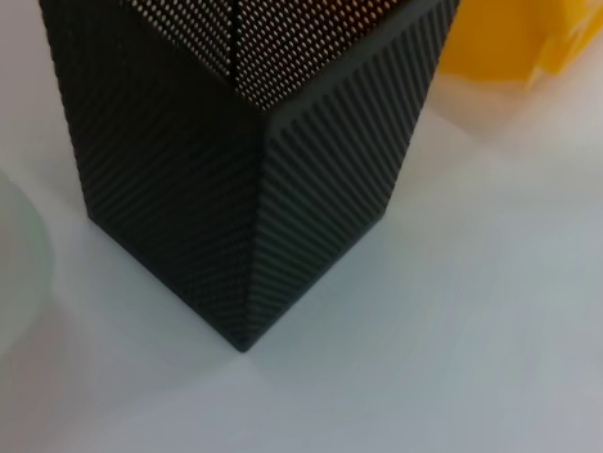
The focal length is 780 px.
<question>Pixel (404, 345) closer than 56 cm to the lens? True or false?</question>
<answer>True</answer>
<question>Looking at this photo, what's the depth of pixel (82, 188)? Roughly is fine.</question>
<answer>0.24 m, roughly.</answer>
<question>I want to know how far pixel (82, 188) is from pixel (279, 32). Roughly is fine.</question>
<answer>Around 0.08 m.</answer>
